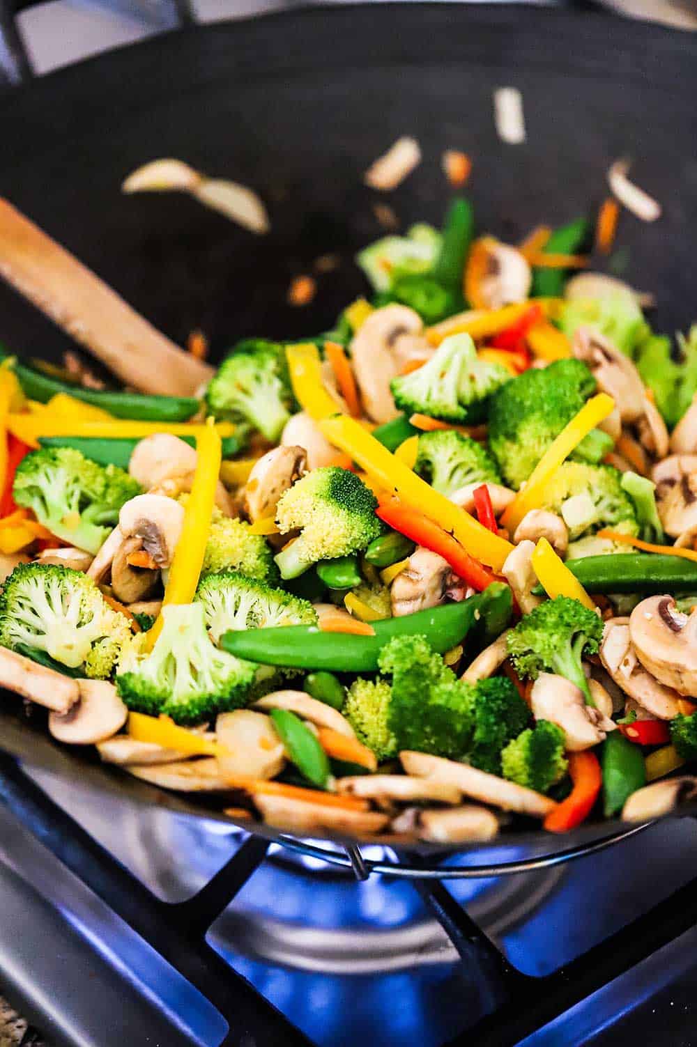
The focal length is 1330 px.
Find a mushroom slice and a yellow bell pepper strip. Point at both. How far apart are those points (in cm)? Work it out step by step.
Mushroom slice: pixel (477, 783), depth ≈ 30.9 cm
Yellow bell pepper strip: pixel (192, 526), depth ≈ 35.6 cm
Offset in the image plane ≈ 9.3 cm
Depth offset = 35.6 - 30.9 = 4.7 cm
Distance = sqrt(offset in the image plane^2 + depth offset^2) = sqrt(9.3^2 + 4.7^2) = 10.4 cm
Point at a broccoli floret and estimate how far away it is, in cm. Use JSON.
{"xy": [182, 671], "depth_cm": 32.7}
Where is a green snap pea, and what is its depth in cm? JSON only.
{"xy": [369, 647], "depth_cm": 33.6}
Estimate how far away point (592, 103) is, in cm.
47.9
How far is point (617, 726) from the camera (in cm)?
33.7
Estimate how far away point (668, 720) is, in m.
0.337
